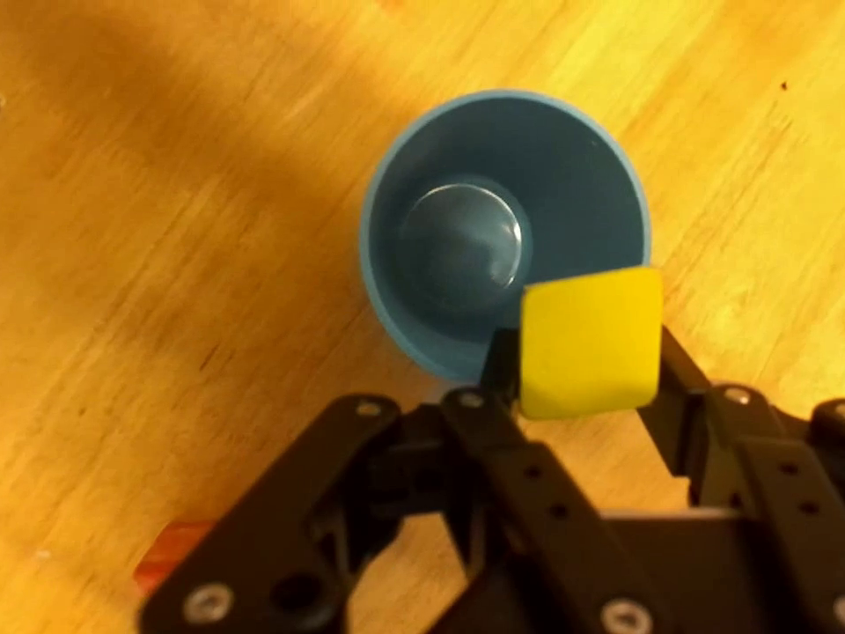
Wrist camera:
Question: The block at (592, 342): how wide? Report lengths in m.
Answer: About 0.030 meters, judging by the image.

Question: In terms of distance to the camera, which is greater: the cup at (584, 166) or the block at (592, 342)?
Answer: The cup.

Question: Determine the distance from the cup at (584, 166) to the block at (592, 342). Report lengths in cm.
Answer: About 6.6 centimeters apart.

